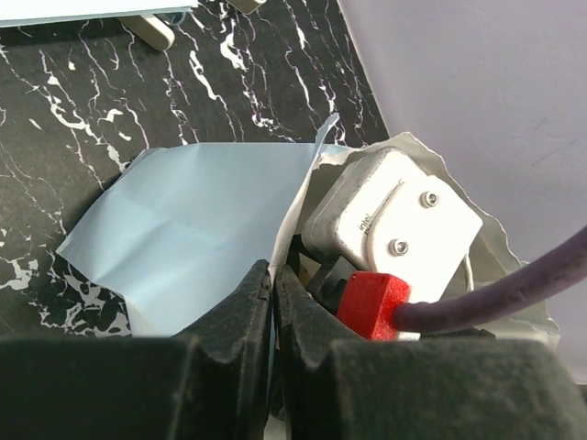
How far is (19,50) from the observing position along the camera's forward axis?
293mm

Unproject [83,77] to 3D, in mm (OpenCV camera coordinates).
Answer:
(-175, -119, 324)

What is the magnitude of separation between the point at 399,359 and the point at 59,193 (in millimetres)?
334

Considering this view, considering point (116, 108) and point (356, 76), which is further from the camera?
point (356, 76)

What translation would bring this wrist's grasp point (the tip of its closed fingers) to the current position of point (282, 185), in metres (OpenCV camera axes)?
(0.003, -0.033, 0.011)

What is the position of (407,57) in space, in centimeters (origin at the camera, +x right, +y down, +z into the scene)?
(17.3, -24.7, 60.8)

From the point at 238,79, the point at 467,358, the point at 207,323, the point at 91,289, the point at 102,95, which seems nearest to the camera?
the point at 467,358

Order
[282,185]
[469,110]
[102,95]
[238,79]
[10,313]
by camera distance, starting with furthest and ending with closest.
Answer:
[469,110]
[238,79]
[102,95]
[10,313]
[282,185]

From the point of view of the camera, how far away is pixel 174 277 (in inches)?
7.23

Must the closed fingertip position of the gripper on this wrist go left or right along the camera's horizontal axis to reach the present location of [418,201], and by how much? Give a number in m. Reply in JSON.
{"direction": "right", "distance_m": 0.047}

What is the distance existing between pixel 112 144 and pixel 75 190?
5.1cm

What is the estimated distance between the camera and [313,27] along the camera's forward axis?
1.767 ft

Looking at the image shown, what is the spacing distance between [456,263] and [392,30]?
57.2 cm

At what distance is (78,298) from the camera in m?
0.306

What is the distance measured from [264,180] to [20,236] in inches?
8.74

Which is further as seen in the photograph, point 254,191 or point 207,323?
point 254,191

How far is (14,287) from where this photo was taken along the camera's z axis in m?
0.277

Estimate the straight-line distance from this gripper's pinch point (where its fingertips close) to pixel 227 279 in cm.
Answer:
2.5

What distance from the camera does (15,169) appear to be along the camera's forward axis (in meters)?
0.284

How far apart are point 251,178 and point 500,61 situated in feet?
1.662

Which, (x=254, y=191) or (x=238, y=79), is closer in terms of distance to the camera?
(x=254, y=191)

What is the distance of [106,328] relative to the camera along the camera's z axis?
31.9cm

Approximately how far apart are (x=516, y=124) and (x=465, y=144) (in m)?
0.076

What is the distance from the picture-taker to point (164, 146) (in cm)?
37.0

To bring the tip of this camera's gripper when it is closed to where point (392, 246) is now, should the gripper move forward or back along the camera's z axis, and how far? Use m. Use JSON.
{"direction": "back", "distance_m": 0.030}

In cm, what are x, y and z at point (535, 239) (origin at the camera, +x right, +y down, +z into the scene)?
(37.9, 3.1, 63.1)

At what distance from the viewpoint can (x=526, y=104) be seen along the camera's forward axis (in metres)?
0.544
